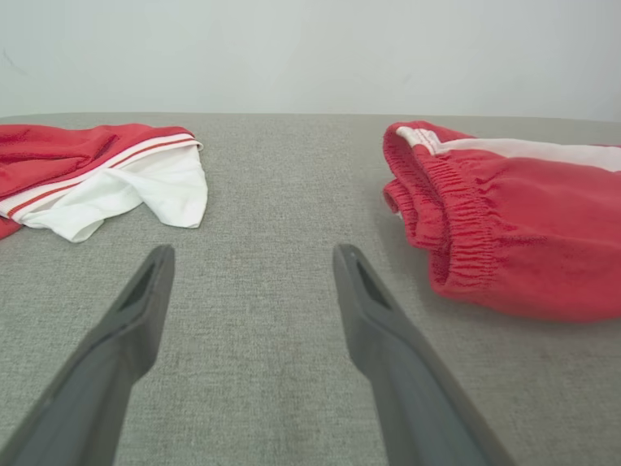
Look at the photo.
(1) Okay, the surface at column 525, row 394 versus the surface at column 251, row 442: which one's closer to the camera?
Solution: surface at column 251, row 442
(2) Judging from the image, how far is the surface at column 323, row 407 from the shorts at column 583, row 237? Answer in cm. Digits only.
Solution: 15.3
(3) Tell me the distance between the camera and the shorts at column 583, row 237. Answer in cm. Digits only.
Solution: 21.1
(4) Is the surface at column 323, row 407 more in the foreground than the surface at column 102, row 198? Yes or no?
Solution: yes
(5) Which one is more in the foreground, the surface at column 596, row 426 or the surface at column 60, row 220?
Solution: surface at column 596, row 426
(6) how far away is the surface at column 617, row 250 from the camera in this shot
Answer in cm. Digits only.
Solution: 20.8
